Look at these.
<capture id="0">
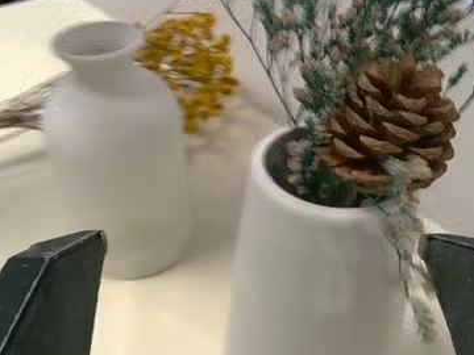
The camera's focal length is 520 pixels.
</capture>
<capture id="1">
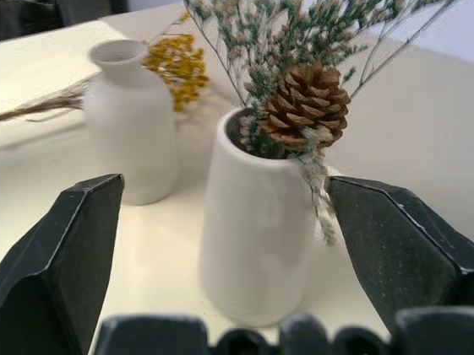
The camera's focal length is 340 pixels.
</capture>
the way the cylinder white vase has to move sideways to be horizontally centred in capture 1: right.
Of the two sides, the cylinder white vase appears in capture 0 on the left.
